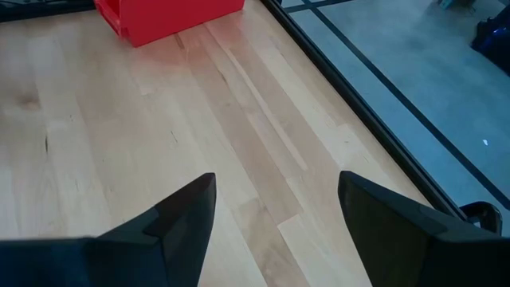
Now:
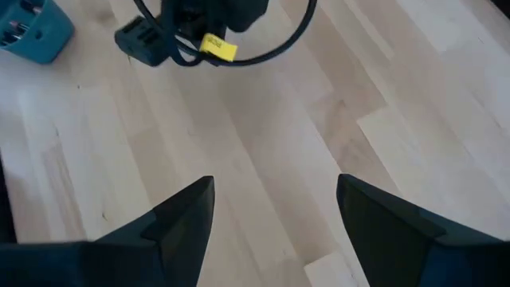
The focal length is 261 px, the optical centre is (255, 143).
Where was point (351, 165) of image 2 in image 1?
[272, 272]
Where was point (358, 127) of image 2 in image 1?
[279, 232]
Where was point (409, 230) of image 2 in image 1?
on the gripper
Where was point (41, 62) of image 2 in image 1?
out of view
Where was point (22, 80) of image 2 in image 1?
out of view
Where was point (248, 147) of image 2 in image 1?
hidden
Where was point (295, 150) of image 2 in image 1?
[219, 256]
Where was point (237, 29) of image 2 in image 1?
moved
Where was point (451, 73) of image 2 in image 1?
hidden
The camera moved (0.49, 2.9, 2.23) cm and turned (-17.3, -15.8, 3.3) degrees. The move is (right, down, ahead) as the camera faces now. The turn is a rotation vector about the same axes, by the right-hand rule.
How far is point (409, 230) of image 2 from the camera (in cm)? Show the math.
In image 1: it moves with the camera, so can't triangulate
Estimated depth ≈ 6.6 cm
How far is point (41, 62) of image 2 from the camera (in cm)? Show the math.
In image 1: out of view, so can't triangulate
Estimated depth ≈ 40.0 cm
